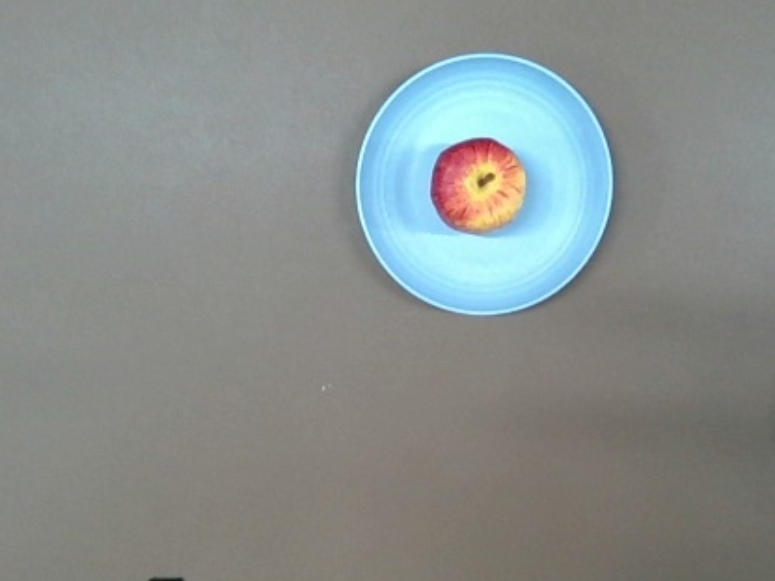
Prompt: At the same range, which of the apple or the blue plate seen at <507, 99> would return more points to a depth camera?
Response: The blue plate.

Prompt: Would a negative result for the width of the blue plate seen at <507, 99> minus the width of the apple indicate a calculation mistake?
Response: Yes.

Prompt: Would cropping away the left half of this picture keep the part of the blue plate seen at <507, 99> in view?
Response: Yes.

